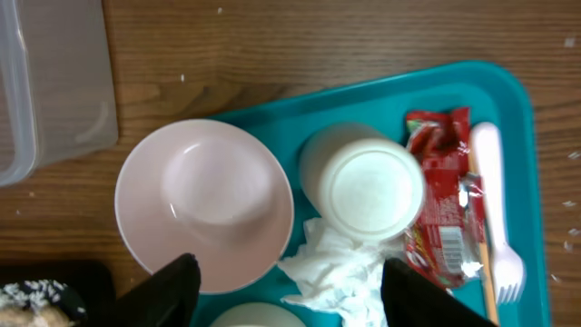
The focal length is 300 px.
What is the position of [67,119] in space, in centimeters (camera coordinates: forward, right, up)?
(17.3, -13.3, 2.7)

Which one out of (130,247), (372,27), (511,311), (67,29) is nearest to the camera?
(67,29)

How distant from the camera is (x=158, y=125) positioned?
0.238 m

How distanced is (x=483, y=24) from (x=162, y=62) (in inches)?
9.80

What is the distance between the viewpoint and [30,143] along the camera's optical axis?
0.142 meters

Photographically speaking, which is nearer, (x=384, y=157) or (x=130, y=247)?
(x=384, y=157)

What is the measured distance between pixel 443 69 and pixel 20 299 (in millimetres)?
398

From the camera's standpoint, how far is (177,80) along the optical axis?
0.762 ft

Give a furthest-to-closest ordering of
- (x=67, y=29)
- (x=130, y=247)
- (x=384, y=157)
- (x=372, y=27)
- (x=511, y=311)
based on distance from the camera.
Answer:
(x=511, y=311)
(x=372, y=27)
(x=130, y=247)
(x=67, y=29)
(x=384, y=157)

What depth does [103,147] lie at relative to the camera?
22.0cm

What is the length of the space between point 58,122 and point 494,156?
29.6 cm

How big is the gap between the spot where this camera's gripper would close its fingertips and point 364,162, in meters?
0.077

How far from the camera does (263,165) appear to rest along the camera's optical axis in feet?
0.739

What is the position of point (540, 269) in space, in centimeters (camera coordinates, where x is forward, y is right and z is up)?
(23.4, 20.0, -8.4)

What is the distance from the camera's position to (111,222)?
9.86 inches

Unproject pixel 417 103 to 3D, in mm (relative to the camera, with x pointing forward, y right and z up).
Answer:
(230, 98, 48)

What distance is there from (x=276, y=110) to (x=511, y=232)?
0.217m

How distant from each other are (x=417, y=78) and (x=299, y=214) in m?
0.139

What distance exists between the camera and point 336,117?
0.233 m

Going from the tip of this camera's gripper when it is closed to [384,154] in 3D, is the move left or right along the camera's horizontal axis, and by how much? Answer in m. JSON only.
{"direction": "right", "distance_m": 0.049}

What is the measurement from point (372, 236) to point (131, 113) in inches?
8.10

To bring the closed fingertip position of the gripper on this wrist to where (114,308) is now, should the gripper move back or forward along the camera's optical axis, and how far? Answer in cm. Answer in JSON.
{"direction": "back", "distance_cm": 3.1}

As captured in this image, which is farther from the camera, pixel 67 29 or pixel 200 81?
pixel 200 81

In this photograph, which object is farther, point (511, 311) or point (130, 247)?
point (511, 311)

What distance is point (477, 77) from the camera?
0.714ft

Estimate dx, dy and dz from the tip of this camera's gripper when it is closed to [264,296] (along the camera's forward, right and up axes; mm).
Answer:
(160, -22, -81)

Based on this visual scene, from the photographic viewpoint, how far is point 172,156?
225 millimetres
